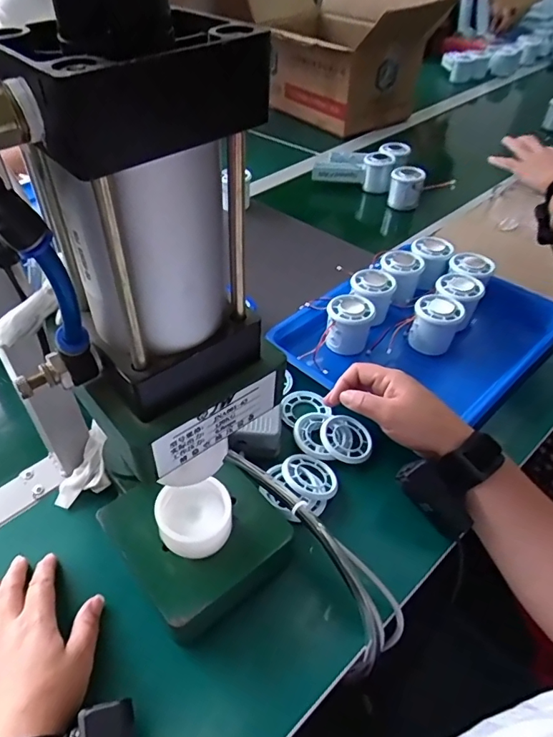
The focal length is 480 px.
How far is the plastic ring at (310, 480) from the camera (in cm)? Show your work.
Endpoints: (281, 467), (338, 488)
Physical size ≈ 6.0 cm
Size in the image = √((338 - 281)² + (488 - 467)²) = 61 px
Distance from the camera = focal length × physical size / size in the image = 480 × 6.0 / 61 = 47.2 cm
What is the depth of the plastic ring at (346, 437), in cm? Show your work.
Endpoints: (320, 439), (372, 439)
Physical size ≈ 5.4 cm
Size in the image = 372 - 320 = 52 px
Distance from the camera = focal length × physical size / size in the image = 480 × 5.4 / 52 = 49.8 cm
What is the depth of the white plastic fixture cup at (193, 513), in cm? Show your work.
Endpoints: (202, 480), (202, 559)
Physical size ≈ 6.4 cm
Size in the image = 559 - 480 = 79 px
Distance from the camera = focal length × physical size / size in the image = 480 × 6.4 / 79 = 38.9 cm
